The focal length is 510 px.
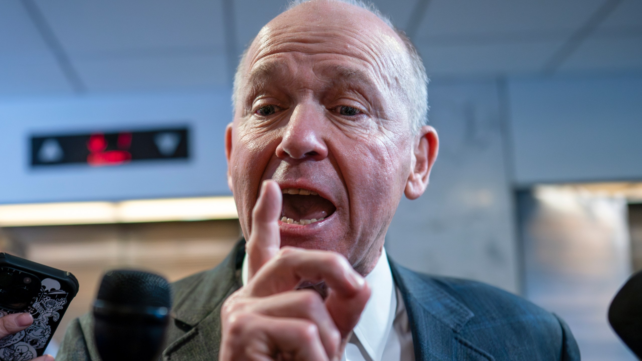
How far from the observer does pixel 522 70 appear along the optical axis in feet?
11.1

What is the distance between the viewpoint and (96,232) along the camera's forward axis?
3783 millimetres

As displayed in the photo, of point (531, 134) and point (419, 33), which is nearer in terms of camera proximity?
point (419, 33)

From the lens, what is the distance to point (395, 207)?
1.06m

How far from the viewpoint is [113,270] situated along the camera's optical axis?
77 centimetres

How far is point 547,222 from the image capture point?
137 inches

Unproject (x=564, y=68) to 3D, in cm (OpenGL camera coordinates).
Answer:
(161, 74, -336)

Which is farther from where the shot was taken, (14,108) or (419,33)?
(14,108)

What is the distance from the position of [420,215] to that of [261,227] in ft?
9.39

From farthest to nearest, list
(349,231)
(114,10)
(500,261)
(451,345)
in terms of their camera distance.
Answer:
(500,261)
(114,10)
(451,345)
(349,231)

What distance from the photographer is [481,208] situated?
134 inches

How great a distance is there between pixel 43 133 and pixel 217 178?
1.26m

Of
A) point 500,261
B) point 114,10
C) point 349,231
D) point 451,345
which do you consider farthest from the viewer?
point 500,261

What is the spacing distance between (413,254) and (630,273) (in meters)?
1.50

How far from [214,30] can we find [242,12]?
0.24 meters

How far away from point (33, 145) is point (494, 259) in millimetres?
3218

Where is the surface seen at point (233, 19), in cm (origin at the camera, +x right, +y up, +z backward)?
(-45, 82, -260)

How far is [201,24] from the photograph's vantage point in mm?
2625

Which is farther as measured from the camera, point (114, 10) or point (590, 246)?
point (590, 246)

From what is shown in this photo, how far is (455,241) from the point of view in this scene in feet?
11.0

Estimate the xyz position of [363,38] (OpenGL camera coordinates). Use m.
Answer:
(0.09, 0.29, -1.05)

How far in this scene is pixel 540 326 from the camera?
1274mm

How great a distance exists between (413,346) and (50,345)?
2850mm
